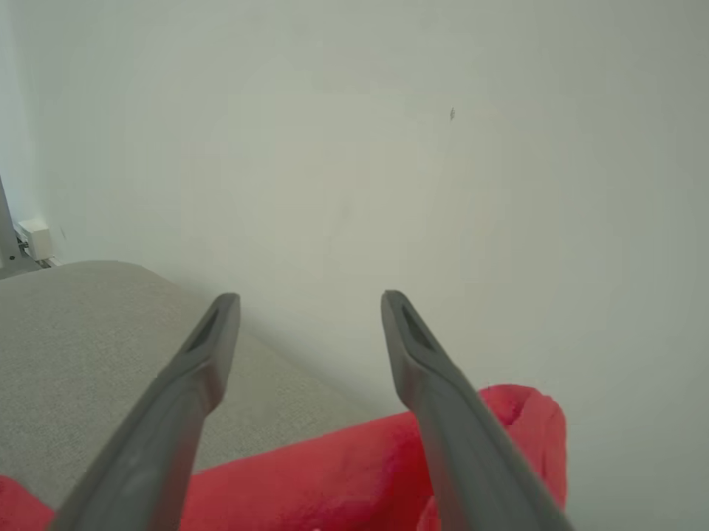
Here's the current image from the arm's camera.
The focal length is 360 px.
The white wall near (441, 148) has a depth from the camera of 0.35 meters.
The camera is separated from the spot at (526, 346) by 0.35 meters.
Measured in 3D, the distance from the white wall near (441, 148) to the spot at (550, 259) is 0.14 meters.
